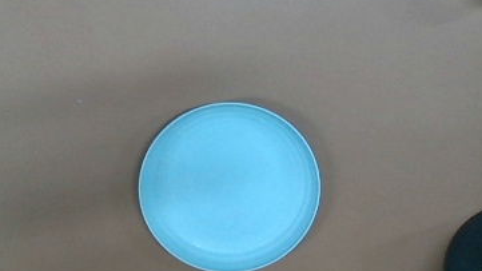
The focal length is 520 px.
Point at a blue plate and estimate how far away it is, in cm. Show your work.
Position in the image: (227, 188)
Opposite edges: (138, 188), (321, 188)
Apparent size = 321 − 138 = 183 px
True size ≈ 20.5 cm
Distance = focal length × true size / apparent size = 520 × 20.5 / 183 = 58.3 cm
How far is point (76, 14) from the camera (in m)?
0.541
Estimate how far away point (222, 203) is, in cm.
59.5
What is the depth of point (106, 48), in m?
0.551
